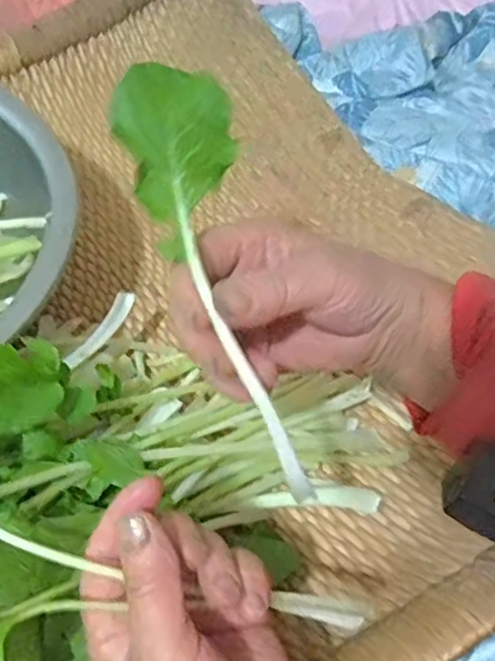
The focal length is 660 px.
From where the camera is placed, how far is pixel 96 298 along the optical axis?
507mm

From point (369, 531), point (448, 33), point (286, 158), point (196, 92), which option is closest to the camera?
point (196, 92)

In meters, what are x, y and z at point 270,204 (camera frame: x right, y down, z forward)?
(0.019, -0.108, 0.564)

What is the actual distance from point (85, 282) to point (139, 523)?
297 mm

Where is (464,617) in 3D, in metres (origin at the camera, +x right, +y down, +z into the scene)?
(0.100, 0.132, 0.318)

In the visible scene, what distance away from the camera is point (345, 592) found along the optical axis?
378 millimetres

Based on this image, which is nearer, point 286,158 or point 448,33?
point 286,158

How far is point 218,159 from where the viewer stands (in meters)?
0.283

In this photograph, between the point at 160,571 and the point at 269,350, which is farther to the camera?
the point at 269,350

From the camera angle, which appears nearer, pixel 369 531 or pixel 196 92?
pixel 196 92

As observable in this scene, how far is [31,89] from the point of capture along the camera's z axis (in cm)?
61.8

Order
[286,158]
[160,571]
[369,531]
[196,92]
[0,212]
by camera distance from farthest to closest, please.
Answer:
[286,158] → [0,212] → [369,531] → [196,92] → [160,571]

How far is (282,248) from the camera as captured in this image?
0.299 metres

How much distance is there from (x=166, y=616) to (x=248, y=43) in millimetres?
547

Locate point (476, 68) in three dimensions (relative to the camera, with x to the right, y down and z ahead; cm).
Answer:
(27.4, -31.6, 80.5)

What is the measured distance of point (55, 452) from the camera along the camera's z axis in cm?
34.2

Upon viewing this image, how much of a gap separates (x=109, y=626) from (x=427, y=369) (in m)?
0.178

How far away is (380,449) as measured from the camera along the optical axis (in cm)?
43.5

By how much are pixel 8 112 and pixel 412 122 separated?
1.300 feet

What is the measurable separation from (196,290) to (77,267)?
28.7 cm

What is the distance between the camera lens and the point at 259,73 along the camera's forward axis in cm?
61.7

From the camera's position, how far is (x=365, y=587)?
1.246ft

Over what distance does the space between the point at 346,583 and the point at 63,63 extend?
1.732 feet
